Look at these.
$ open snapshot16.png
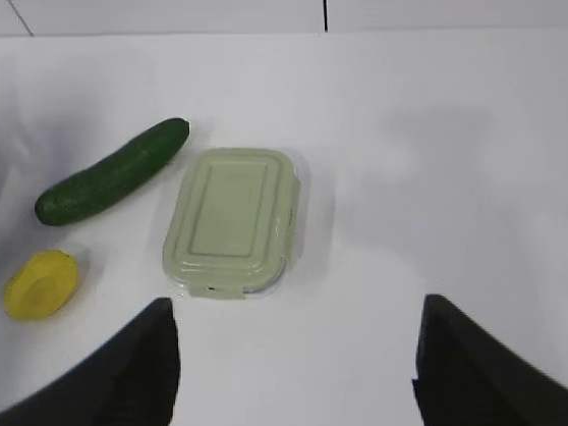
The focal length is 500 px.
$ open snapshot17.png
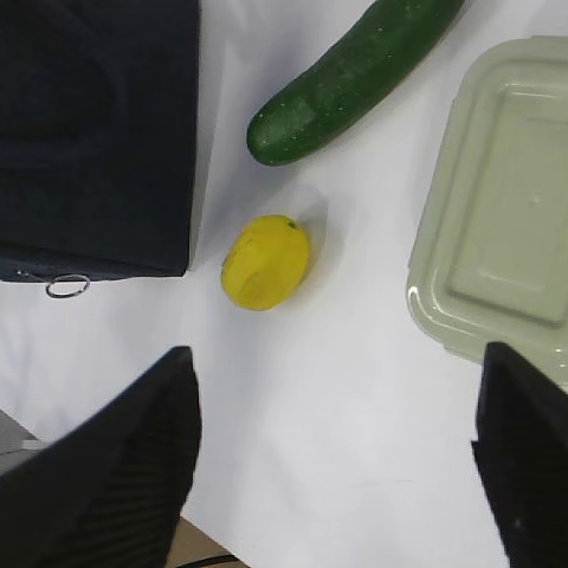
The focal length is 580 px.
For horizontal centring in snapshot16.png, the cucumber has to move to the right.
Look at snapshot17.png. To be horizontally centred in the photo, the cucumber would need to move left.
